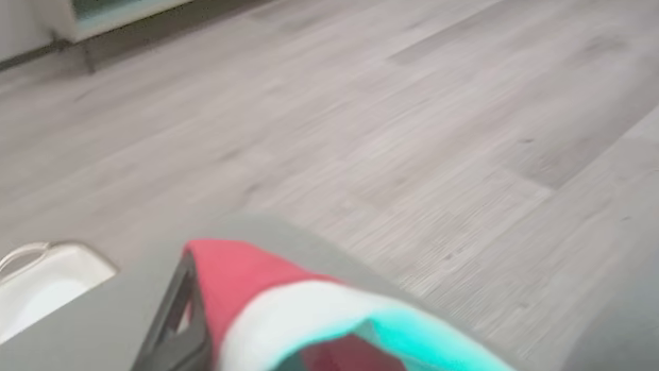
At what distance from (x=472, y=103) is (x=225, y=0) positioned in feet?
4.660

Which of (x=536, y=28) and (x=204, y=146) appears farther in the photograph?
(x=536, y=28)

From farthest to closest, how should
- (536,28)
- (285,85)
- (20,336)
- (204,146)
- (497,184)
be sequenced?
(536,28) > (285,85) > (204,146) > (497,184) > (20,336)

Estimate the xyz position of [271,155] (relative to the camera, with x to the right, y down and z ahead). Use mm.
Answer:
(-158, -82, 1439)

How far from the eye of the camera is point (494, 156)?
141.1 cm

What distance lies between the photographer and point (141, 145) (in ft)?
4.899

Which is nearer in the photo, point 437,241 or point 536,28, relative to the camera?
point 437,241

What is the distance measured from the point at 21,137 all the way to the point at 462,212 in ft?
4.371

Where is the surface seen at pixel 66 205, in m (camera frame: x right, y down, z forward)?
(-0.677, 0.048, 1.260)

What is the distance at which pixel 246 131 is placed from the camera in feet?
5.045

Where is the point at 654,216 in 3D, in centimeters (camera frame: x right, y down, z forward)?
(65.4, 6.7, 122.6)

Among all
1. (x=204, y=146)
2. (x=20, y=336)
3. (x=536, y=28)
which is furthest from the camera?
(x=536, y=28)

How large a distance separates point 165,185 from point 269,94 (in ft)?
1.793

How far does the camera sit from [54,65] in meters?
2.021

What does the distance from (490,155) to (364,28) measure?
0.942 meters

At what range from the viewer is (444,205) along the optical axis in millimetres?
1255

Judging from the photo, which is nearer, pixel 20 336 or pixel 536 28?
pixel 20 336

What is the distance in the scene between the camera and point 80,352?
0.470 m

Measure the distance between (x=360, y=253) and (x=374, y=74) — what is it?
85.2 centimetres

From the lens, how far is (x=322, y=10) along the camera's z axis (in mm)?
2342

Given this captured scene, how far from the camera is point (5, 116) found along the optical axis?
167.3 cm

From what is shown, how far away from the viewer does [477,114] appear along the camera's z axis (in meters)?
1.582

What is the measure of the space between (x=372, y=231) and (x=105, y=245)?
0.608 m
